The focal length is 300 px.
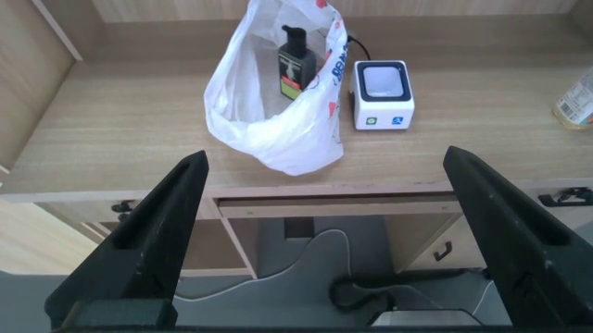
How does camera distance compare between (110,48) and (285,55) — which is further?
(110,48)

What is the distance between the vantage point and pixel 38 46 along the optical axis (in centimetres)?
57.5

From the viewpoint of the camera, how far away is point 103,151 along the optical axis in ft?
1.705

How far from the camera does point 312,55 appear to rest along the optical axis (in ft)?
1.663

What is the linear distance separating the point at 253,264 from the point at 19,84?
0.749 m

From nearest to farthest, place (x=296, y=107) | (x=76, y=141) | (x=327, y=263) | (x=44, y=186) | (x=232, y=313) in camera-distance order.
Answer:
1. (x=296, y=107)
2. (x=44, y=186)
3. (x=76, y=141)
4. (x=232, y=313)
5. (x=327, y=263)

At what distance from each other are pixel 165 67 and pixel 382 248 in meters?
0.938

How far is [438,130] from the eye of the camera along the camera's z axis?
54.5 cm

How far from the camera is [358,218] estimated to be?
1.222m

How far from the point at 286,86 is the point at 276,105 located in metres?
0.040

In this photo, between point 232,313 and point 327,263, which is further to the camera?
point 327,263

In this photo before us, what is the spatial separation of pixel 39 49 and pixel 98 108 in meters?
0.163

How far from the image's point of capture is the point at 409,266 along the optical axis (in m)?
0.982

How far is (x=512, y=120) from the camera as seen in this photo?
22.07 inches

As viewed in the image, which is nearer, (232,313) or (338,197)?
(338,197)

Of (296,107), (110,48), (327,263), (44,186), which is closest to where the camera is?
(296,107)

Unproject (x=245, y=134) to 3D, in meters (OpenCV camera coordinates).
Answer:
(-0.071, -0.053, 0.424)

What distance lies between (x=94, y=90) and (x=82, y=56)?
0.112 metres

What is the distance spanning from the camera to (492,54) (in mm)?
669

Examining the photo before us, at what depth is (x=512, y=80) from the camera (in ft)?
2.041

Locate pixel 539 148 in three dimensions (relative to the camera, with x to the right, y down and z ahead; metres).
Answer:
(0.421, -0.042, 0.526)

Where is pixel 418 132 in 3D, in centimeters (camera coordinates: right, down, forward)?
(21.7, -7.1, 54.3)

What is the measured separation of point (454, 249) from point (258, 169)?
66.0 centimetres
